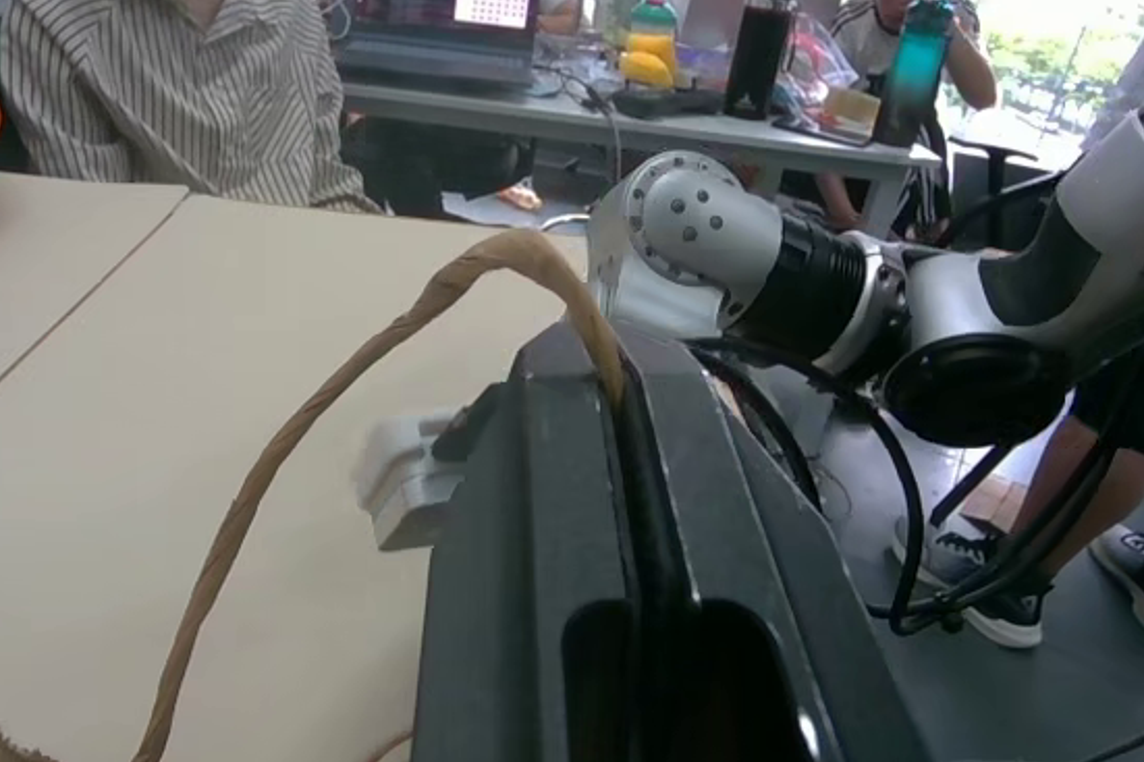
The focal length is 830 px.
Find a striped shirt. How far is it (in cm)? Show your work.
Location: (123, 94)
Edge pixels: (1, 37), (336, 79)
Span in pixels = √((336 − 1)² + (79 − 37)²) = 338 px
Real span ≈ 36.9 cm
Depth = focal length × real span / span in pixels = 830 × 36.9 / 338 = 90.6 cm
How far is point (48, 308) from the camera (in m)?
0.524
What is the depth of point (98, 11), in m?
0.860
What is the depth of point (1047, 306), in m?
0.309
